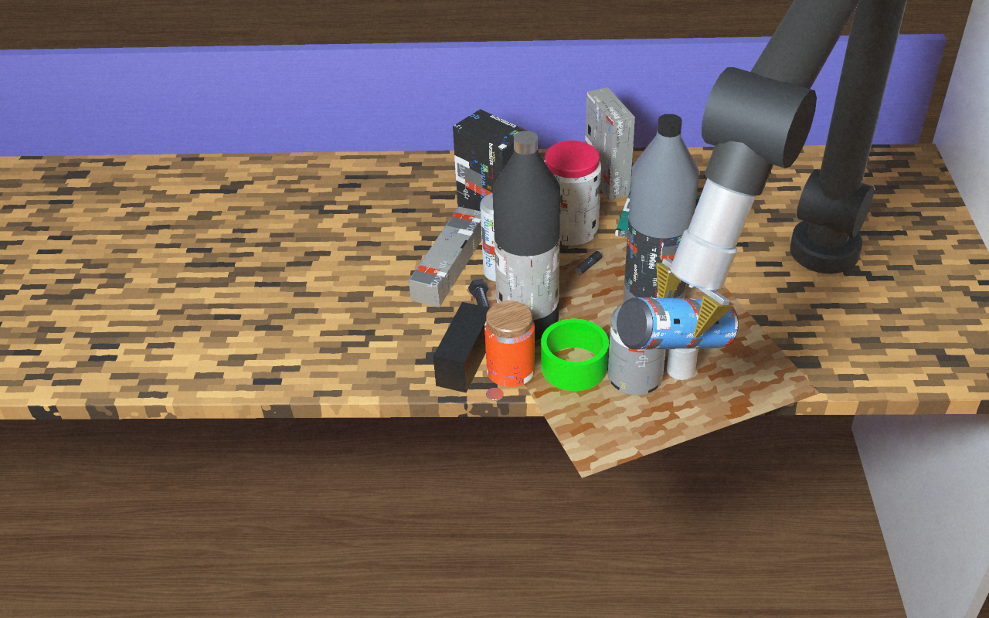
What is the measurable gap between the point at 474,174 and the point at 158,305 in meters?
0.513

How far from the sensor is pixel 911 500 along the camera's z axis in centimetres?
201.4

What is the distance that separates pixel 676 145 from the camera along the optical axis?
4.594 feet

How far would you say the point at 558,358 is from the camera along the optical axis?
57.25 inches

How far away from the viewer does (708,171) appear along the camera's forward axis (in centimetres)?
108.7

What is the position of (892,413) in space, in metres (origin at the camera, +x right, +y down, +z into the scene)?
(0.530, 0.139, 1.465)

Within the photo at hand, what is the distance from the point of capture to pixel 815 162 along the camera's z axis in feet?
6.067

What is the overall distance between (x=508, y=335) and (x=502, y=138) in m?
0.365

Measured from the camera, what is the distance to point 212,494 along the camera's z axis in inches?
90.63

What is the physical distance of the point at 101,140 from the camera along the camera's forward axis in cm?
204.7

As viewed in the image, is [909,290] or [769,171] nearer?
[769,171]

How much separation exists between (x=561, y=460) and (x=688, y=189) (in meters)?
1.044

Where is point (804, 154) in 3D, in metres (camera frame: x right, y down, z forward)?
(0.527, -0.263, 1.868)

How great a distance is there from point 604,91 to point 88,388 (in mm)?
896

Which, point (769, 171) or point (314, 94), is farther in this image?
point (314, 94)

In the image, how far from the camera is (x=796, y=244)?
64.64 inches

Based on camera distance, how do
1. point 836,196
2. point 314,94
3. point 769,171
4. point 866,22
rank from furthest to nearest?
point 314,94 > point 836,196 > point 866,22 > point 769,171

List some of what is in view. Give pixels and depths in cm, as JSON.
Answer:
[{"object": "jar", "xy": [510, 344], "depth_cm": 142.3}, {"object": "box", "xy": [610, 140], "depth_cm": 171.4}]
